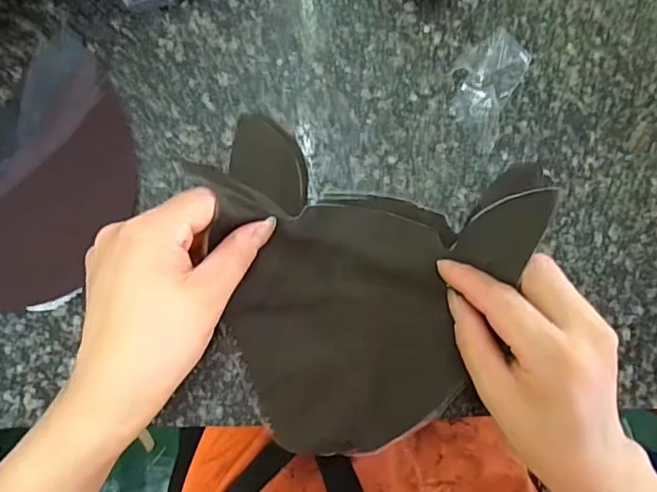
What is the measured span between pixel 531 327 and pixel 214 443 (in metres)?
0.289

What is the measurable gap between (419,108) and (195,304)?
0.187m

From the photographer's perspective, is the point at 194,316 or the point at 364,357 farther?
the point at 364,357

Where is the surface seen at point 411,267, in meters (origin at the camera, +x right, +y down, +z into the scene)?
(0.048, 0.012, 0.299)

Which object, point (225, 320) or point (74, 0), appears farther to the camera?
point (74, 0)

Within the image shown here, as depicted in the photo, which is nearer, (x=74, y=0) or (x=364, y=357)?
(x=364, y=357)

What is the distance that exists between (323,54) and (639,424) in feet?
3.364

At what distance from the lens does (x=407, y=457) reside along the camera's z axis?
15.64 inches

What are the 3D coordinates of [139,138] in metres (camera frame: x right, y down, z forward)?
(-0.119, -0.068, 0.329)

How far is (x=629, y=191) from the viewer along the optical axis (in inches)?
12.86

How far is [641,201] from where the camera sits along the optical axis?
1.068ft

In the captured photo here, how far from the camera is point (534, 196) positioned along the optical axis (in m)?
0.262

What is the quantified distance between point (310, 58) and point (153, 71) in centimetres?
10.1

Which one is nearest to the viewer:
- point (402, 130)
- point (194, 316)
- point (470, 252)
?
point (194, 316)

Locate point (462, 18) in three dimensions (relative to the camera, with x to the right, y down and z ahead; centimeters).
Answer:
(8.9, -15.0, 34.1)

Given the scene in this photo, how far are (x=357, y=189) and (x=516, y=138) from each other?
108 millimetres

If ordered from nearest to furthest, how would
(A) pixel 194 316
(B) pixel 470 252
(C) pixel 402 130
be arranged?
1. (A) pixel 194 316
2. (B) pixel 470 252
3. (C) pixel 402 130

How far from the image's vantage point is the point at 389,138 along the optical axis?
1.085ft

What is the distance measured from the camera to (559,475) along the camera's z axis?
262 millimetres

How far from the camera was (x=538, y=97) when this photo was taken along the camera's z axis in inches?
13.15

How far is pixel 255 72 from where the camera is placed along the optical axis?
337 mm

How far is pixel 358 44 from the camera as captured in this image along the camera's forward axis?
0.339 metres

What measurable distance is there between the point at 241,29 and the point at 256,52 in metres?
0.019
